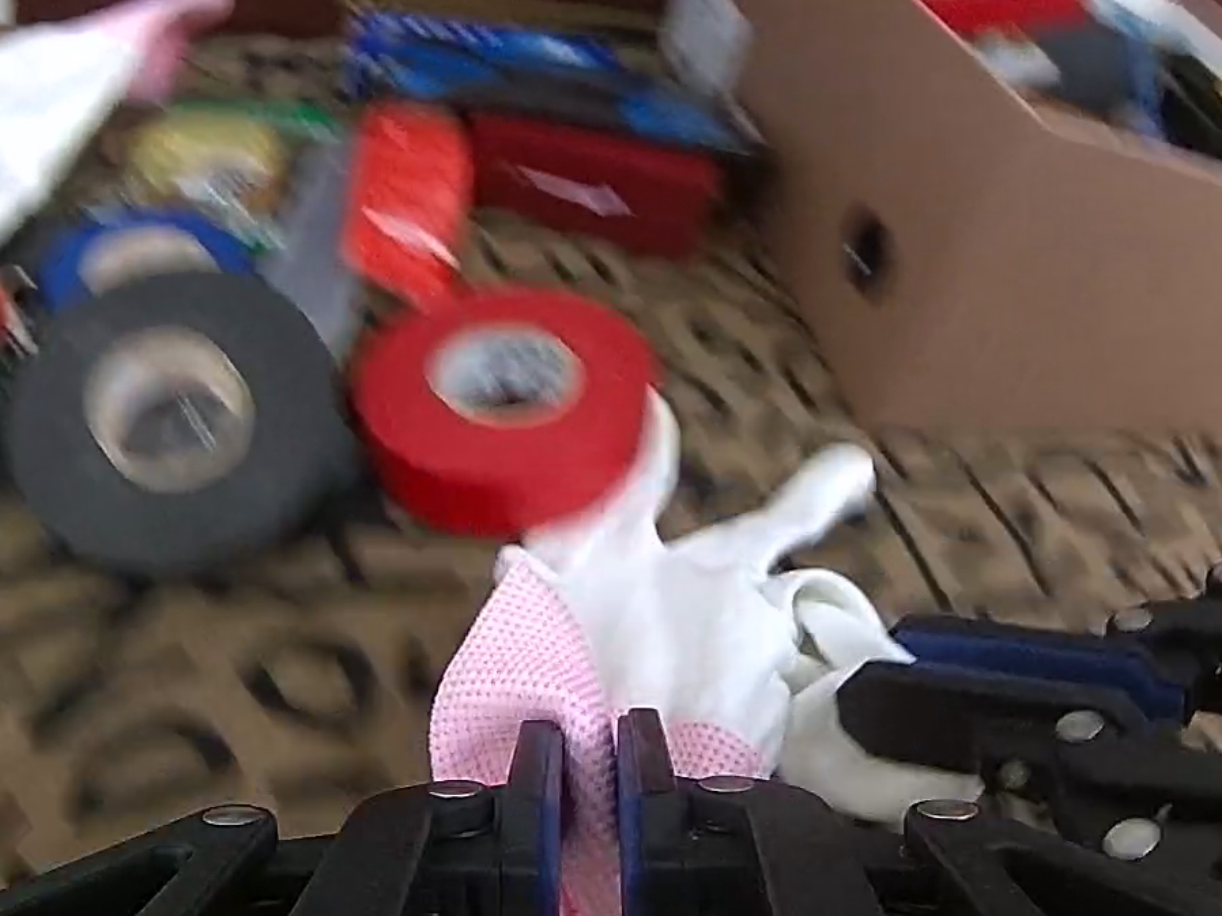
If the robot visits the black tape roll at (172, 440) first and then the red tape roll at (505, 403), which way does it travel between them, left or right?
right

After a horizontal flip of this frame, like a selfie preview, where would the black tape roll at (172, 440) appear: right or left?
right

